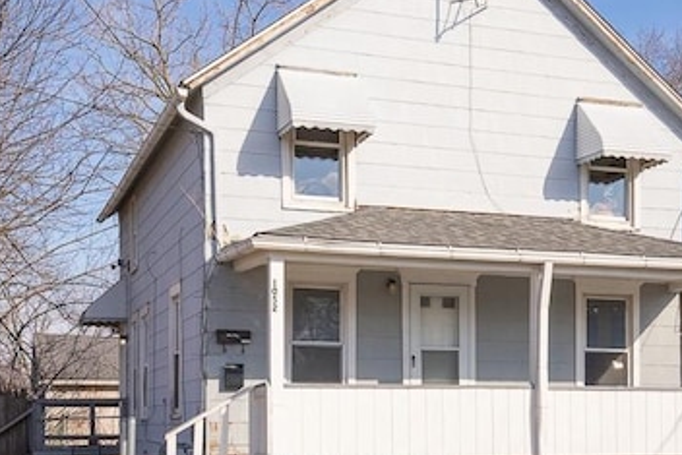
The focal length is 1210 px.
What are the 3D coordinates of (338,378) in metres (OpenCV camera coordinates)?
(-0.04, 1.96, 15.76)

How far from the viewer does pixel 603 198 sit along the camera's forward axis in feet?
57.2

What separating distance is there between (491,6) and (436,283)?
4088mm

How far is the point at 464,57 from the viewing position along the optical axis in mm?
16898

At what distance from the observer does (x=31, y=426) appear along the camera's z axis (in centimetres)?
2355

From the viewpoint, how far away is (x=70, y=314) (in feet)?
103

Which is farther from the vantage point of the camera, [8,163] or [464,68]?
[8,163]

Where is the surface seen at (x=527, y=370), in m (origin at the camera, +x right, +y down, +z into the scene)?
(2.58, 1.98, 16.55)

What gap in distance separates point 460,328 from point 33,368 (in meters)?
14.4

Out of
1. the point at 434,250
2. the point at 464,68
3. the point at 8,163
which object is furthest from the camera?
the point at 8,163

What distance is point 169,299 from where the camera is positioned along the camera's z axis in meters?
18.7

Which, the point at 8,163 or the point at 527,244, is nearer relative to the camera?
the point at 527,244

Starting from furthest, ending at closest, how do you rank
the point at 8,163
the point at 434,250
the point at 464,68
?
the point at 8,163 > the point at 464,68 > the point at 434,250

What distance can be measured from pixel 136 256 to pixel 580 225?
29.8 feet

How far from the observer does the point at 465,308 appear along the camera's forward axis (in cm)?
1625

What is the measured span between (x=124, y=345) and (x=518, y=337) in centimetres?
1027

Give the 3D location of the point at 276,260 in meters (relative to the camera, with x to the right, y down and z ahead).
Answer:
(-0.74, 0.38, 13.91)

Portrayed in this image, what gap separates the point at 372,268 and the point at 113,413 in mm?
33000

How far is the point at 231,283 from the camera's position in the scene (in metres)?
15.5

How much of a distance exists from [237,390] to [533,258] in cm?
408

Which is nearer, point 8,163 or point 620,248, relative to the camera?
point 620,248

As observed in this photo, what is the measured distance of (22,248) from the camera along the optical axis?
89.4 ft

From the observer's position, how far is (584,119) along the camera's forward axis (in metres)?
17.0
